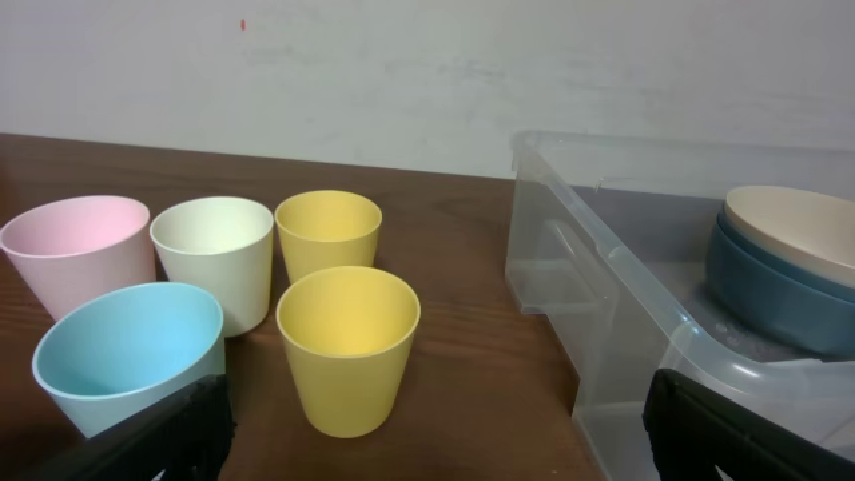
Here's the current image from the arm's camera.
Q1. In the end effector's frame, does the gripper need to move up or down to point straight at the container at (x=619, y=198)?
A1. down

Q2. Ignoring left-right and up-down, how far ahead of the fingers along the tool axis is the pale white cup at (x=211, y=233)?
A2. roughly 22.3 centimetres

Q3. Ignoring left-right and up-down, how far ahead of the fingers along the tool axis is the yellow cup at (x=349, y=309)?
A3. roughly 15.5 centimetres

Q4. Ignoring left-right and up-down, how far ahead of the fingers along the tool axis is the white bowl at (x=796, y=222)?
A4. roughly 26.7 centimetres

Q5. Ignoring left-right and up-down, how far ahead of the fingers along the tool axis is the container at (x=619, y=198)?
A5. roughly 31.5 centimetres

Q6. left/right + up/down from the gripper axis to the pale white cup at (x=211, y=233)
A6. left: 16.4 centimetres, then down: 6.5 centimetres

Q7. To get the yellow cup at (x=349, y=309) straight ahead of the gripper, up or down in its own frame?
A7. down

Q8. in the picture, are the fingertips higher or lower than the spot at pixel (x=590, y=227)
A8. lower

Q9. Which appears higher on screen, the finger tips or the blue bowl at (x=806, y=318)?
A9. the blue bowl at (x=806, y=318)

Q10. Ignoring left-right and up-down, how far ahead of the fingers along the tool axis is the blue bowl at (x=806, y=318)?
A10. roughly 20.4 centimetres

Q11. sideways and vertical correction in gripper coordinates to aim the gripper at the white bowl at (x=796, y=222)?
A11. right: 31.3 centimetres, then down: 7.5 centimetres

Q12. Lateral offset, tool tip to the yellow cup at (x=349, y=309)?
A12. left: 5.1 centimetres

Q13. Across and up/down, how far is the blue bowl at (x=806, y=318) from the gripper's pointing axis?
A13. right: 29.3 centimetres, then down: 12.9 centimetres

